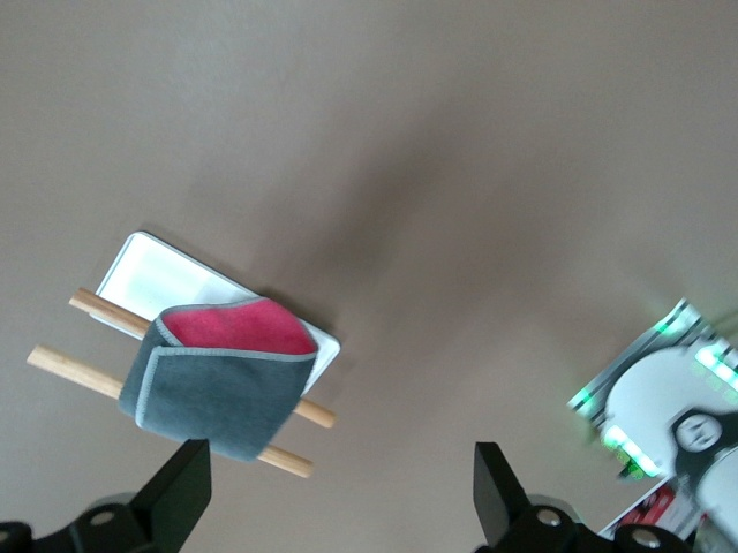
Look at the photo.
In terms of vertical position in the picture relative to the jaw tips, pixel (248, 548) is further down.
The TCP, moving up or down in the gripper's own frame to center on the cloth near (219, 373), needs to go 0.031 m down.
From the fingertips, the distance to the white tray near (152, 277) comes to 0.354 m.
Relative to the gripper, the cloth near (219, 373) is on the left.
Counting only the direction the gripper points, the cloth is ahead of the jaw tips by 0.198 m.
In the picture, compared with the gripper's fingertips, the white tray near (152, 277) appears higher.
